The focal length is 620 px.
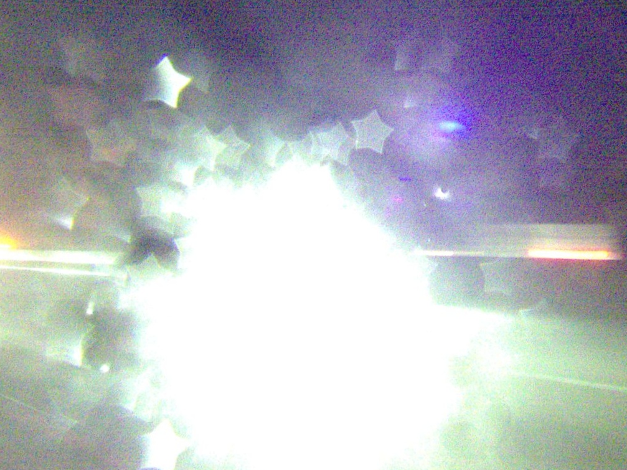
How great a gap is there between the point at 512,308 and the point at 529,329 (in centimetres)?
166

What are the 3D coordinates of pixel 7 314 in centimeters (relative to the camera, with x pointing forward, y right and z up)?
(1254, -582, -148)

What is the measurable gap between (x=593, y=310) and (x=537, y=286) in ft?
3.68

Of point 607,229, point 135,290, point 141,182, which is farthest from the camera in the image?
point 607,229

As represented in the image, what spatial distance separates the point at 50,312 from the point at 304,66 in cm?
1178

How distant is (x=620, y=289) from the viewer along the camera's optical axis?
9.90 meters

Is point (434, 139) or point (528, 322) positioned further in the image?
point (434, 139)

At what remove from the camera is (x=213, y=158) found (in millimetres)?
2838

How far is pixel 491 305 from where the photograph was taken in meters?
11.4

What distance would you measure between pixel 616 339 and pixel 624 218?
10055mm

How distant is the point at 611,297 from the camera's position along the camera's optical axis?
9962 millimetres

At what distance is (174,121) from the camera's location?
315cm

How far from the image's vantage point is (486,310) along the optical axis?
11333 millimetres

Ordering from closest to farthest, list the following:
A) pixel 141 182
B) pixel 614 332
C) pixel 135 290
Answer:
pixel 141 182 < pixel 135 290 < pixel 614 332

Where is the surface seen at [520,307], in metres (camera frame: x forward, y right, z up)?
(11.00, 3.77, -1.27)

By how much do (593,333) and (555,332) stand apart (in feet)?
2.29

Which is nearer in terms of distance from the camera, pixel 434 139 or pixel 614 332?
pixel 614 332

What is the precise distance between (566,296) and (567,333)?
0.62 m

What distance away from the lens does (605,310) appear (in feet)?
32.7

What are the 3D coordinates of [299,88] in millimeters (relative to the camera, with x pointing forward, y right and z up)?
(2766, -57, 634)

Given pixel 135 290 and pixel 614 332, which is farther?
pixel 614 332

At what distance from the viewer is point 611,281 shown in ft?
32.8

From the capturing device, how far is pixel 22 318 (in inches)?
468
